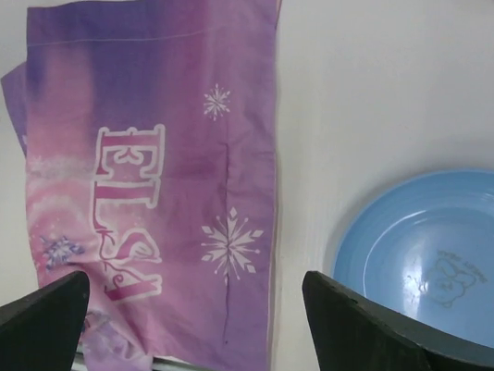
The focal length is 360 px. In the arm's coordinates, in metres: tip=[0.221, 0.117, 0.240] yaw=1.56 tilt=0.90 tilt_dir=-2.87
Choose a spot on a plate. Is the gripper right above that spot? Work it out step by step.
Plate: pixel (420, 250)
Spot straight below the gripper: (272, 241)
Offset right in the image ~ 0.133 m
Offset up in the image ~ -0.005 m
Image right, in the arm's axes = (cos(yaw), sin(yaw)) = (cos(1.56), sin(1.56)) = (0.011, 1.000)
Image up, in the arm's axes = (-sin(yaw), cos(yaw)) = (-1.000, 0.011)
Move = offset right * image right + offset up * image up = 0.133 * (0.011, 1.000) + (-0.005) * (-1.000, 0.011) = (0.006, 0.133) m
New position = tip + move = (0.221, 0.117) + (0.006, 0.133) = (0.227, 0.250) m
Length of the move = sqrt(0.006**2 + 0.133**2) = 0.133 m
Lined up (within 0.02 m)? 0.133 >= 0.02, so no
